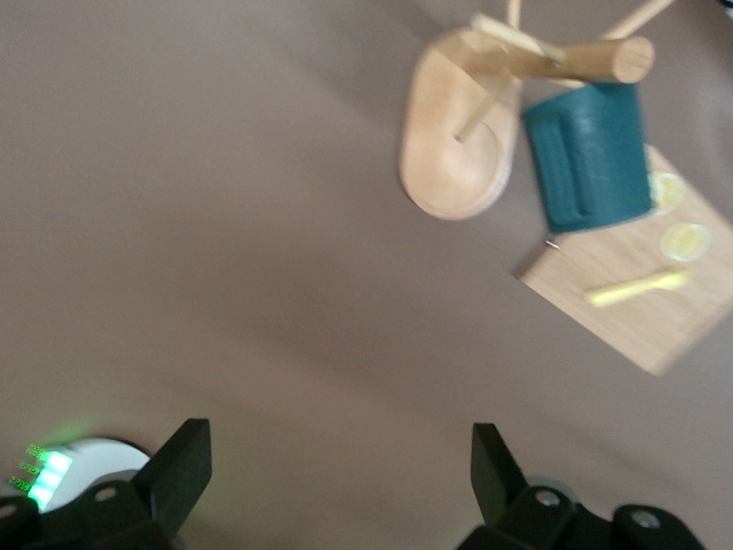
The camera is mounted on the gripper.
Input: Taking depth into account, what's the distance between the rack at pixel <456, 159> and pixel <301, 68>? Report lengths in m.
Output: roughly 0.212 meters
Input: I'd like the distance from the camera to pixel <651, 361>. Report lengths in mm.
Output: roughly 736 millimeters
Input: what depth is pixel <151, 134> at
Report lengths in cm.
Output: roughly 50.5 centimeters
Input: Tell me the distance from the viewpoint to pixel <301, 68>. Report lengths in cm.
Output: roughly 49.5 centimeters
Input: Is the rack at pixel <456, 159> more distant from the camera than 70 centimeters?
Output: no
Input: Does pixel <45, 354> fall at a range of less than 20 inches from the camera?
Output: no
